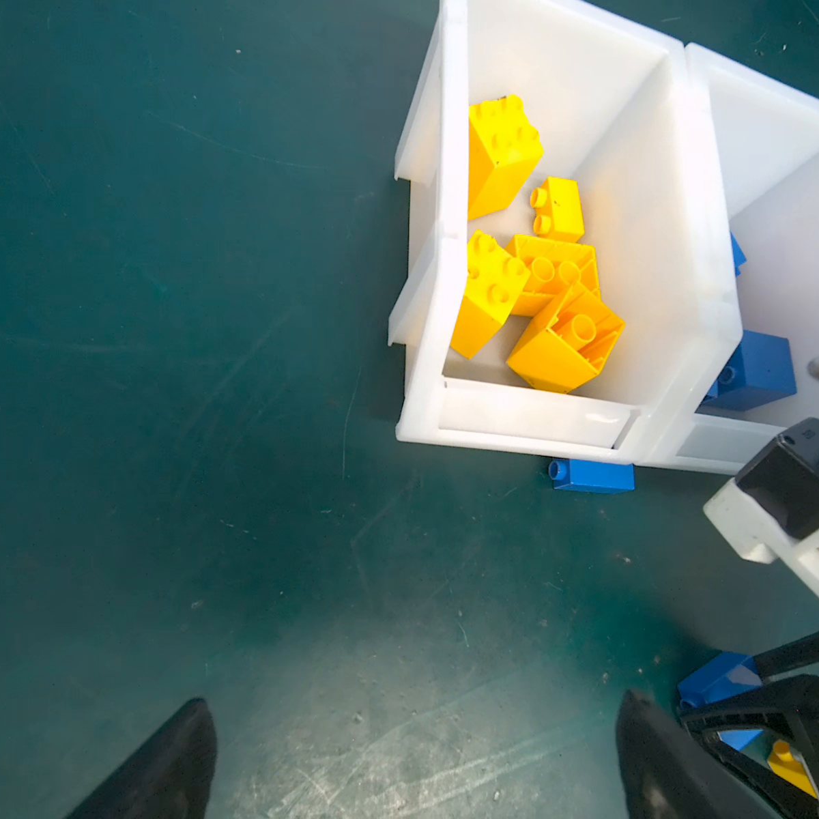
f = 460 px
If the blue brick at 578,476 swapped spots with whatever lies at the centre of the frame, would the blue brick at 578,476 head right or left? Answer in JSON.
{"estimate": "left"}
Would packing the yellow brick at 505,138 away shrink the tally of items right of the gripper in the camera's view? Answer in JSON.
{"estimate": "yes"}
